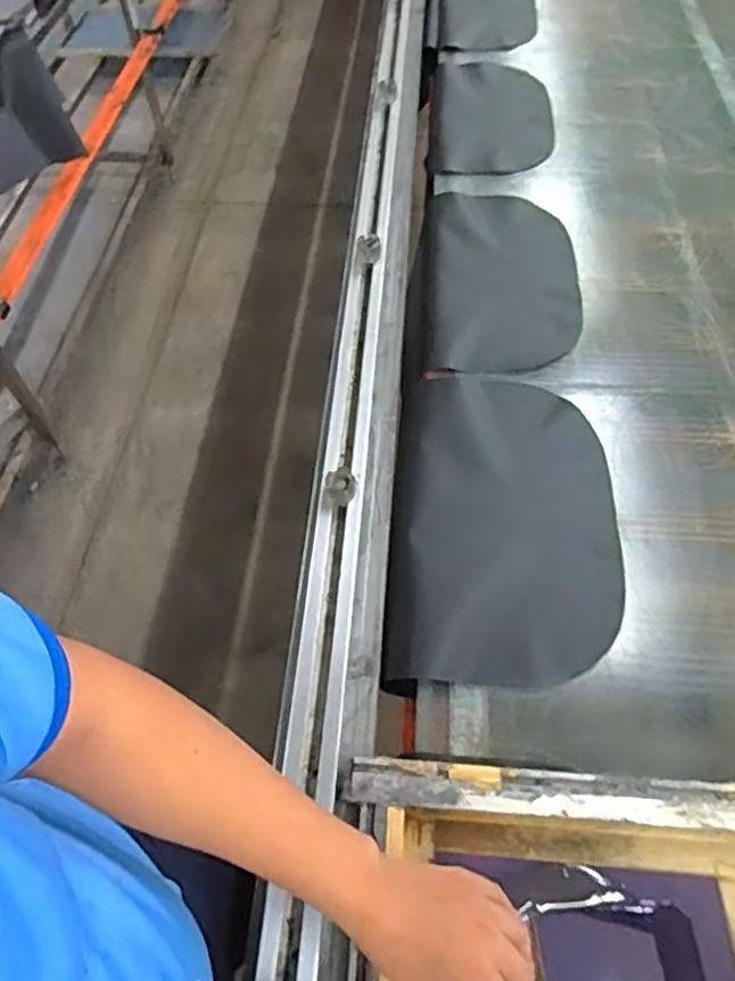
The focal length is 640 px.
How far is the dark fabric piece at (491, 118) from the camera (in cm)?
123.9
